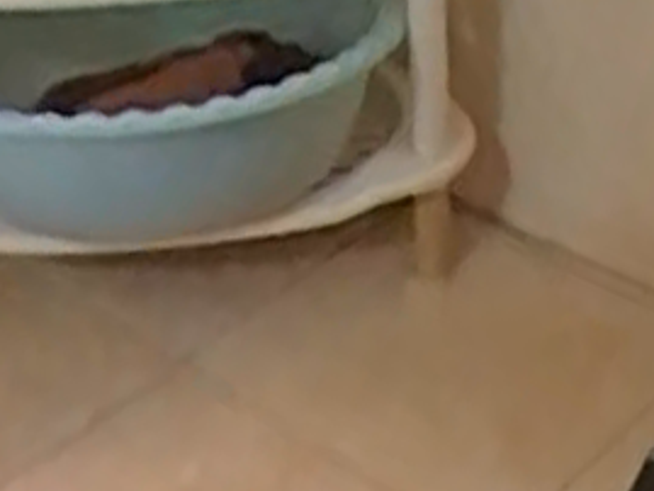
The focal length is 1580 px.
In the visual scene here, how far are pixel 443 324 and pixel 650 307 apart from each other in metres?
0.174

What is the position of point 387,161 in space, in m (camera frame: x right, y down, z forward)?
(0.045, -0.062, 1.165)

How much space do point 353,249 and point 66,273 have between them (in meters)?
0.212

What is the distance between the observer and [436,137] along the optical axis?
45.29 inches

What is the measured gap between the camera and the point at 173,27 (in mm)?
1215

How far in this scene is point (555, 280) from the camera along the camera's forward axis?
1.244m

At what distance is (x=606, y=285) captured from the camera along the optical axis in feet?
4.044

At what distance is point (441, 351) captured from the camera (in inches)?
44.80

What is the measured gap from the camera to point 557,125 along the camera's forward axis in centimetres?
120.6

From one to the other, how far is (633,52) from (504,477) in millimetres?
328

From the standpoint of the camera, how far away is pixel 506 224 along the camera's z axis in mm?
1265

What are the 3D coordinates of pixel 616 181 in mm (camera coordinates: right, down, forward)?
(221, -49, 1198)

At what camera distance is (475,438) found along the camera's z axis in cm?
106.7

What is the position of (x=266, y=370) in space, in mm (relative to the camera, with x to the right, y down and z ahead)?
(-42, 86, 1113)

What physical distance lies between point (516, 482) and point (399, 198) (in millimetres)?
233

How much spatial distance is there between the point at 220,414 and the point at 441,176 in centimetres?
23.4

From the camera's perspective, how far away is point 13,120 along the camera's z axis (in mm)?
1037

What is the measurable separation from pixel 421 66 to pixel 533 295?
20.4 cm
